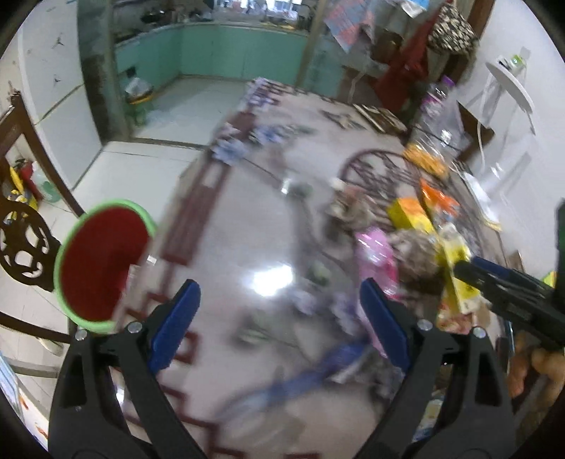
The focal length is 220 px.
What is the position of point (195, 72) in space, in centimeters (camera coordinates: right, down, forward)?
(-106.0, -182.1, 205.6)

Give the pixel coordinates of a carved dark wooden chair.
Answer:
(21, 240)

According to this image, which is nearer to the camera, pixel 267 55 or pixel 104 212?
pixel 104 212

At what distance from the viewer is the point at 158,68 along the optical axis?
1.557 m

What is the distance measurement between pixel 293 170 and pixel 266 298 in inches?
8.49

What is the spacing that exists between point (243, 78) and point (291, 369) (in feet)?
8.920

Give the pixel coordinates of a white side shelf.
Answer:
[511, 84]

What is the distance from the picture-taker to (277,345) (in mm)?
205

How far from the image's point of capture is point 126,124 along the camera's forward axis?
1242mm

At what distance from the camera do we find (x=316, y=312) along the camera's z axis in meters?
0.234

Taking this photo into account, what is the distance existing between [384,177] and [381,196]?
0.211 feet

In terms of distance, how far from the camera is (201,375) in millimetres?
169

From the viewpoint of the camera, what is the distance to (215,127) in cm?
155.4

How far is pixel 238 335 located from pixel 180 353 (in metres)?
0.068

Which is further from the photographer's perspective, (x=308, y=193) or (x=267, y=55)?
(x=267, y=55)

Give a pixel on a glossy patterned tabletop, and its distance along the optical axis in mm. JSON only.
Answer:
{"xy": [247, 226], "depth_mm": 279}

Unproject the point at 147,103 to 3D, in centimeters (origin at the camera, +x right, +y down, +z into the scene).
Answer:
(-110.1, -96.9, 134.5)

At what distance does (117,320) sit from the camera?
0.591 ft

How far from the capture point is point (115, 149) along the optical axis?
124.9 cm

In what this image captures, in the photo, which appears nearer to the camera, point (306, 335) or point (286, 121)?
point (306, 335)
